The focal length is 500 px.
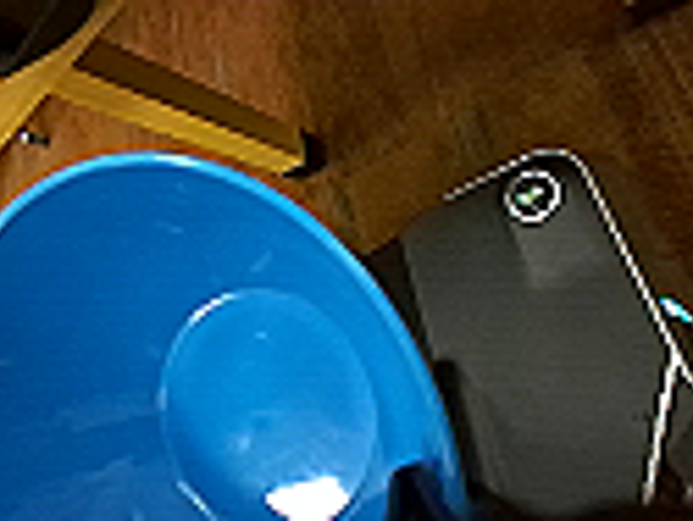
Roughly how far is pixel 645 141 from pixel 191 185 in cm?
76.9

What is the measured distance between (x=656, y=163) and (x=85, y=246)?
77.4 centimetres

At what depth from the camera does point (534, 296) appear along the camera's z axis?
1.668ft

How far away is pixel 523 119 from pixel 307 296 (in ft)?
2.57

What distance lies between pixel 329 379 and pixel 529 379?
0.39 m

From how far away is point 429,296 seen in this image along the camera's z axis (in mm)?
592

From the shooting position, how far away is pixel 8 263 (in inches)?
6.25

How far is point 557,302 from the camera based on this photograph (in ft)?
1.61

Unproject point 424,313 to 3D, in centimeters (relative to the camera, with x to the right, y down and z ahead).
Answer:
(9.2, 6.3, 59.2)

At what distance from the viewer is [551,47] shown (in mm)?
818

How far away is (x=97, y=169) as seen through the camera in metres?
0.14

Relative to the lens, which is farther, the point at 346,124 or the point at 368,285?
the point at 346,124

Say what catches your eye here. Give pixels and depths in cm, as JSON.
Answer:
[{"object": "blue bowl", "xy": [169, 363], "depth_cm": 19.5}]

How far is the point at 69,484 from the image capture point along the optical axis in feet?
0.56

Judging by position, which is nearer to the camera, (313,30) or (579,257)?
(579,257)

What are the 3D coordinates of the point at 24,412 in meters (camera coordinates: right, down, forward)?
(-0.109, 0.052, 0.172)

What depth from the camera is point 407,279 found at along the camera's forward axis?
0.66m

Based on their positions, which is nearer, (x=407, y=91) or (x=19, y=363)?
(x=19, y=363)
